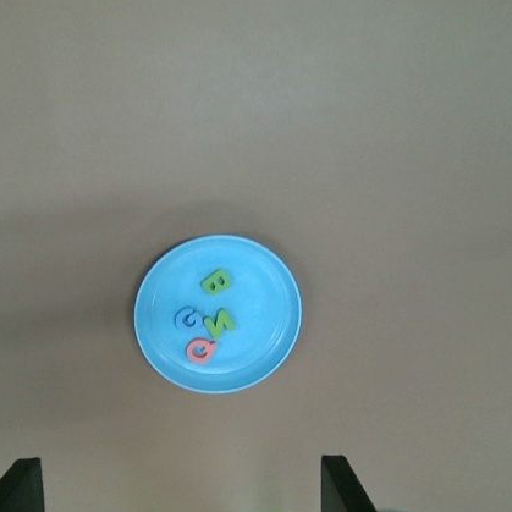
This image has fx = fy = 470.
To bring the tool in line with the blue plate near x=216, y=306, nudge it right.
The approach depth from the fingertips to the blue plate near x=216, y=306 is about 40.8cm.
